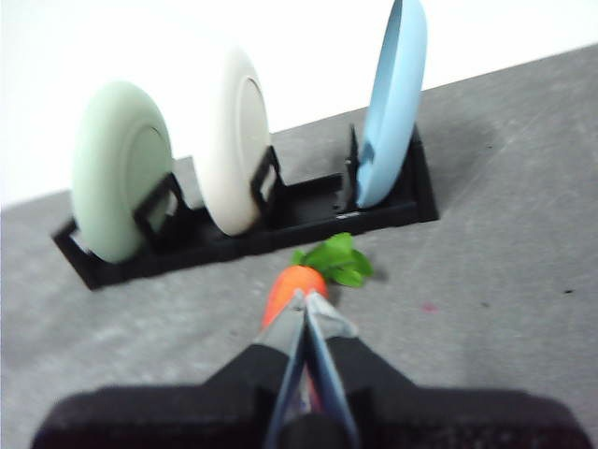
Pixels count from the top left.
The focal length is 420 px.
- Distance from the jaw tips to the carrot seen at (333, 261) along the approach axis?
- The forward offset of the carrot seen at (333, 261) from the gripper's fingertips along the gripper's axis is 8.4 inches.
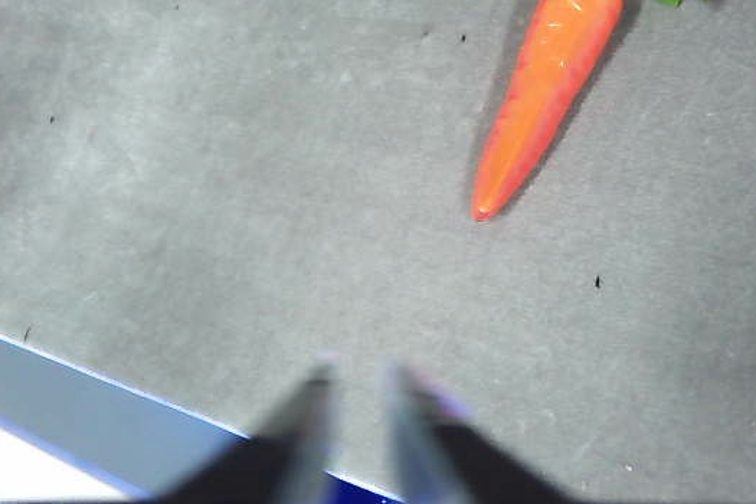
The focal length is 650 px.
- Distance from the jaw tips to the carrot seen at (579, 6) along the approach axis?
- The forward offset of the carrot seen at (579, 6) from the gripper's fingertips along the gripper's axis is 9.2 inches.
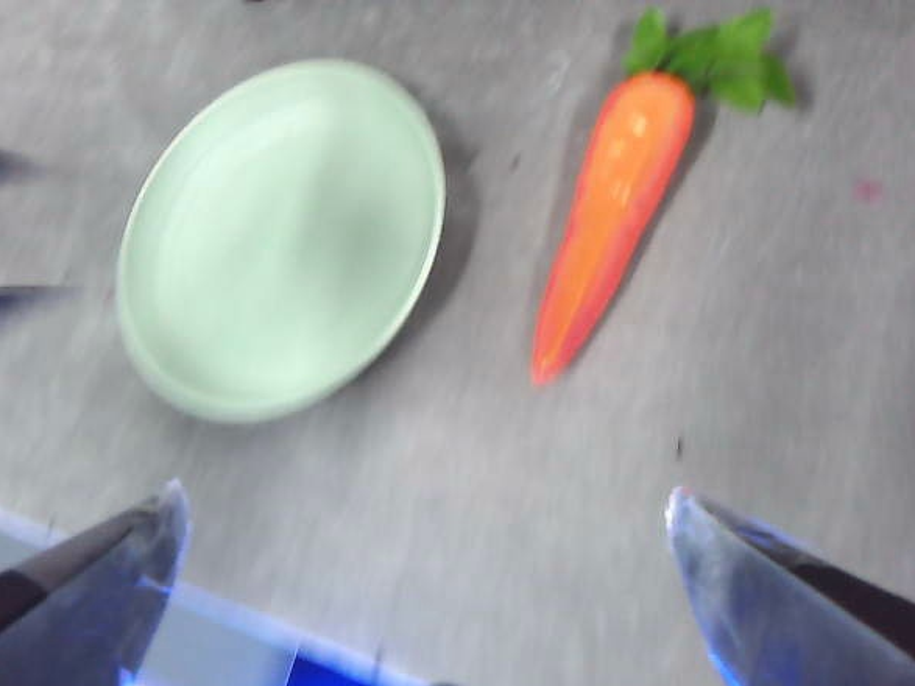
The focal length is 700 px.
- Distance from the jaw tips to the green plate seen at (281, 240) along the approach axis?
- The forward offset of the green plate seen at (281, 240) from the gripper's fingertips along the gripper's axis is 11.4 inches.
